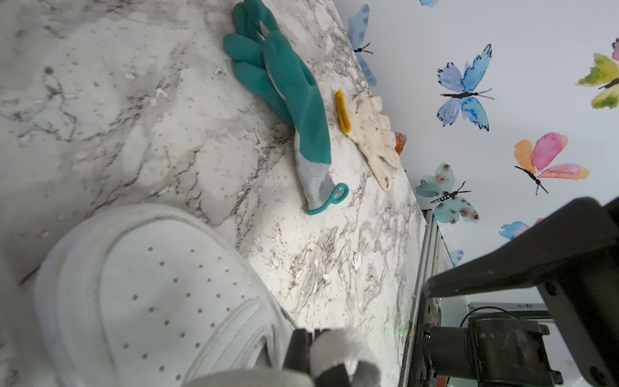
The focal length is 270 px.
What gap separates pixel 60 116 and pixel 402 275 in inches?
17.43

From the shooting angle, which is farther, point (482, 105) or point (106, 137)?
point (482, 105)

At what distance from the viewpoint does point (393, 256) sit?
1.413ft

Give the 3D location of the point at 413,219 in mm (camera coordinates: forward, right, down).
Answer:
(548, 211, 48)

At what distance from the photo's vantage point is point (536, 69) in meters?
0.452

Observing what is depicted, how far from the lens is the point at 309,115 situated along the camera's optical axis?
0.271 m

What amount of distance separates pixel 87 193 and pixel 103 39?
93 millimetres

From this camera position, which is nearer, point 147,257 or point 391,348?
point 147,257

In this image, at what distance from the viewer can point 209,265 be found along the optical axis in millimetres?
134

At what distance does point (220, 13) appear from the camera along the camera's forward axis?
0.251m

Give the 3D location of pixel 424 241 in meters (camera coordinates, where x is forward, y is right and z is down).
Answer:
(0.569, 0.242, 0.094)

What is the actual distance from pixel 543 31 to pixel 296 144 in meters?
0.462

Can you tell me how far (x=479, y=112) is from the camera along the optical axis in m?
0.518

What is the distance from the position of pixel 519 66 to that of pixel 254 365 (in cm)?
58.0

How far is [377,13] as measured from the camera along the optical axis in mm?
514

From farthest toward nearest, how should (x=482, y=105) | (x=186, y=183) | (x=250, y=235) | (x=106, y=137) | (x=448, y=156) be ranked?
(x=448, y=156), (x=482, y=105), (x=250, y=235), (x=186, y=183), (x=106, y=137)

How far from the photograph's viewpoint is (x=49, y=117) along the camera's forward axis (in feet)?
0.457
